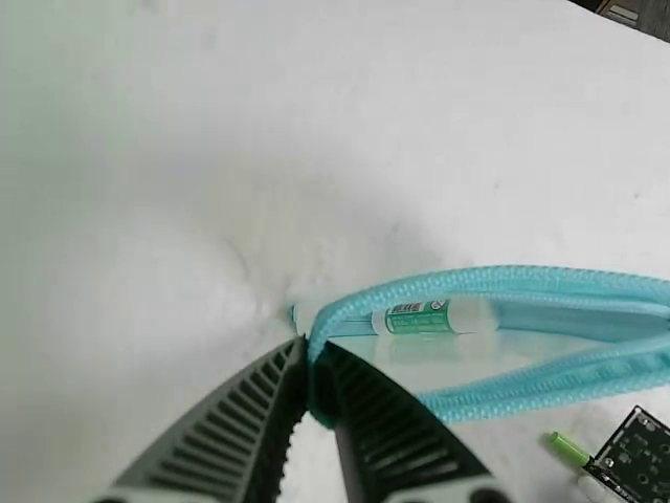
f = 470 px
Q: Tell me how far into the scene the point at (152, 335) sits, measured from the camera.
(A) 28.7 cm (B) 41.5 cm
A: A
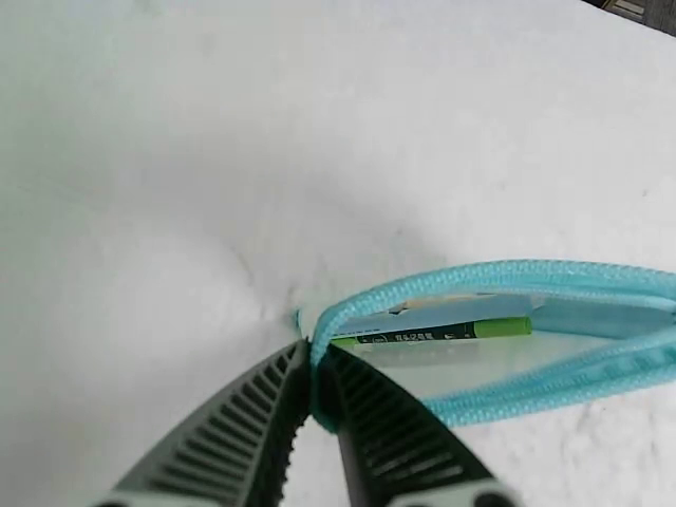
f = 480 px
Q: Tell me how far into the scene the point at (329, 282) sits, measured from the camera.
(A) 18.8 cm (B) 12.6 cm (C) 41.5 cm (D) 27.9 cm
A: D
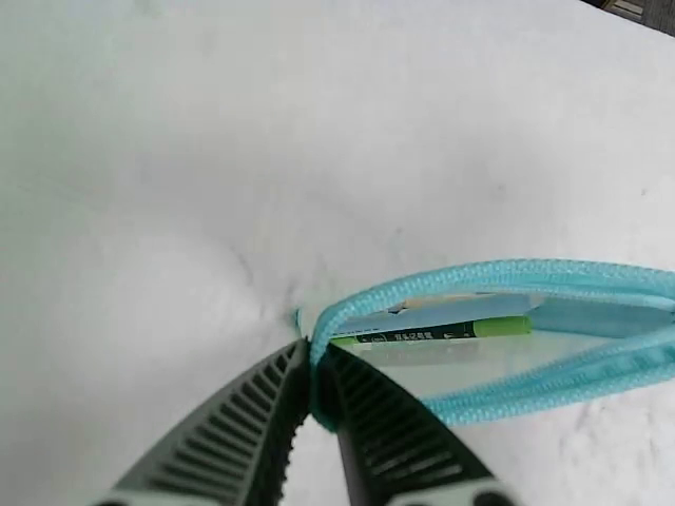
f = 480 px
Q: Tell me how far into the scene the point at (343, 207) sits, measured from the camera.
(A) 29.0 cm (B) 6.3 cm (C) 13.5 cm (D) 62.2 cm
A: A
